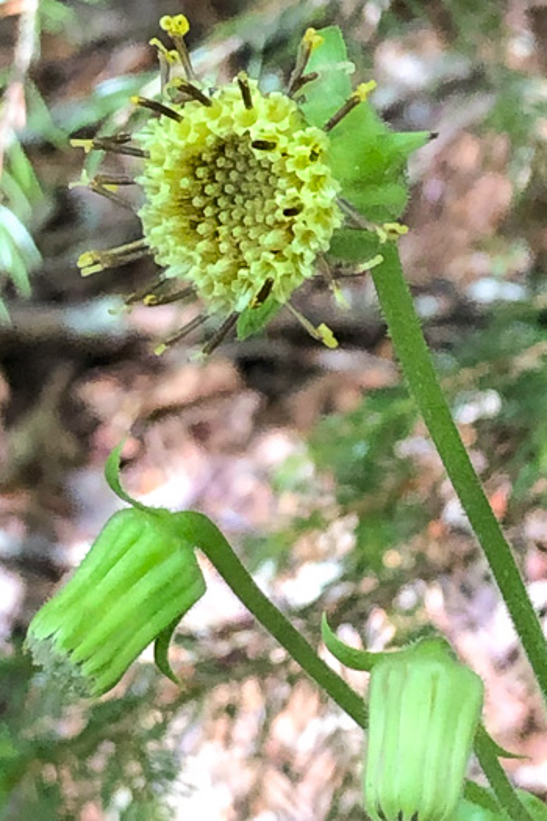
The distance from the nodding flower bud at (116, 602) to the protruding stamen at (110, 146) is 1.1 in.
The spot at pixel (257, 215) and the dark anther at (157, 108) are 0.3 in apart.
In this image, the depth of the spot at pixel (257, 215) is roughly 4.0 in.
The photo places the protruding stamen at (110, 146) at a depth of 4.1 in.
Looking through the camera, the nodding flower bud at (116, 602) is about 4.0 in away.
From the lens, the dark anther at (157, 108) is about 4.0 in away.
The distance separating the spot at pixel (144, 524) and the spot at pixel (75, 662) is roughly 0.4 in.
